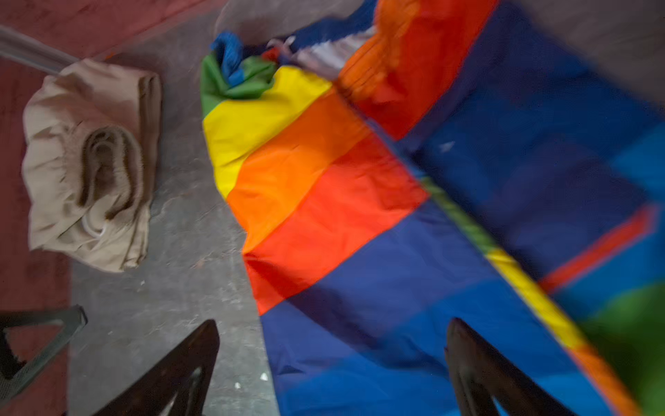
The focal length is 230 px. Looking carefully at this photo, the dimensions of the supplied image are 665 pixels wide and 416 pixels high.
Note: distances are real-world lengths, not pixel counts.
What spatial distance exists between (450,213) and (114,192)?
1.485 feet

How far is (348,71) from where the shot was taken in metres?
0.22

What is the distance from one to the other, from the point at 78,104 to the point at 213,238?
290 millimetres

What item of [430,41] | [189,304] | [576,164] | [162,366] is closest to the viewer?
[162,366]

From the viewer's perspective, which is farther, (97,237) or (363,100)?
(97,237)

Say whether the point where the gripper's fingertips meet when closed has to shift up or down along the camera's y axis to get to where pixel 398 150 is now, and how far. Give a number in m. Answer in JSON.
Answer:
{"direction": "up", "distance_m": 0.090}

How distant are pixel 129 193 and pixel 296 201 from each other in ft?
1.00

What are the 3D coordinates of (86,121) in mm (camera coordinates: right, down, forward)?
(-338, -105, 326)

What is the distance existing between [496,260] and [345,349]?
0.455 feet

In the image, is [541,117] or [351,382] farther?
[351,382]

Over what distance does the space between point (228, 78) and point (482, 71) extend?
0.772 feet

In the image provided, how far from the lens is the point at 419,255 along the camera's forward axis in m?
0.19

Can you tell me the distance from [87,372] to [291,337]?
0.53 metres

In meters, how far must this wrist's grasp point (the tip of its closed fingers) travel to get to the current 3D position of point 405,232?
0.11

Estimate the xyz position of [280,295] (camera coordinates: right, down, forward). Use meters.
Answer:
(-0.047, 0.085, 0.226)

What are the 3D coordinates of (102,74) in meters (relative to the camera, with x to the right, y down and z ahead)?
(-0.367, -0.193, 0.378)

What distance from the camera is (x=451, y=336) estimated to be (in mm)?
89

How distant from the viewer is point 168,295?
1.197ft

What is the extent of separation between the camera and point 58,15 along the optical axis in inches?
15.66

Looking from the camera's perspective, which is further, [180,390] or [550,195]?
[550,195]

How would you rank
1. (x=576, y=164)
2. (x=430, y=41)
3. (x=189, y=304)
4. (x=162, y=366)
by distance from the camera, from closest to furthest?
(x=162, y=366) < (x=576, y=164) < (x=430, y=41) < (x=189, y=304)

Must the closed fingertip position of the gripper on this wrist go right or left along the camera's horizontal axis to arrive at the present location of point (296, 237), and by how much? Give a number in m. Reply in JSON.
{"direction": "left", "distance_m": 0.031}

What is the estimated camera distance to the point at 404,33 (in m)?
0.20

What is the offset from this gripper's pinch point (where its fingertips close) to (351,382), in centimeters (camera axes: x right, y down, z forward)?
(2.1, 9.6, 10.8)

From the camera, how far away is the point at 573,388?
144mm

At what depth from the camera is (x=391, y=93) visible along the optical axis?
0.21 meters

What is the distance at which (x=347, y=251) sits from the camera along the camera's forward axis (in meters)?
0.22
